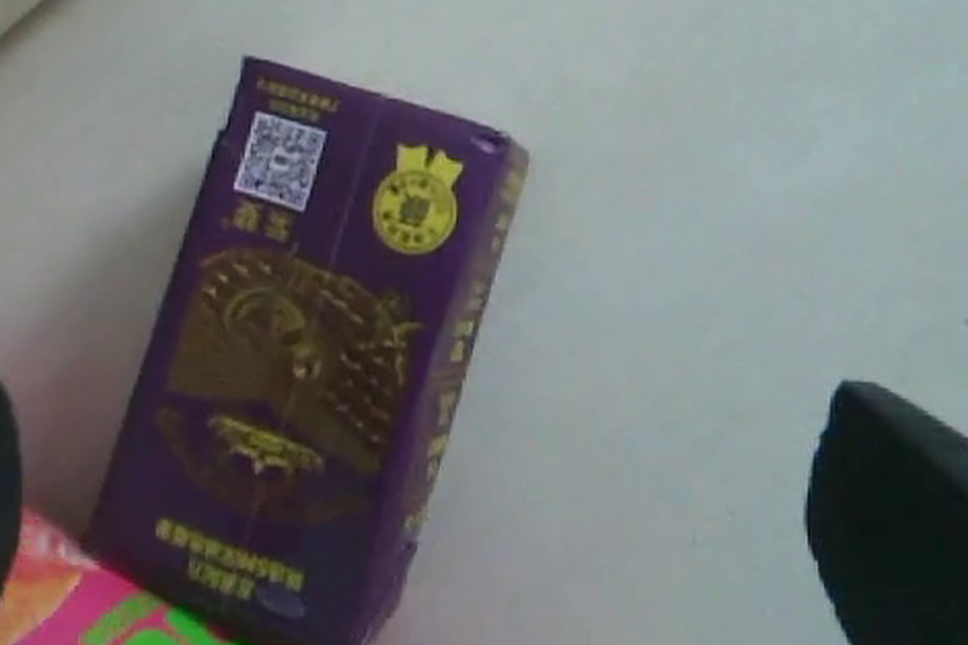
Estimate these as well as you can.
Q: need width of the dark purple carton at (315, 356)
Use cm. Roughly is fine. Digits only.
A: 5
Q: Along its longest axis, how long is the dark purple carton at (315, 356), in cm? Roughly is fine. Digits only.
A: 9
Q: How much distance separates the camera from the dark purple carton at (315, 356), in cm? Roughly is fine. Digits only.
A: 16
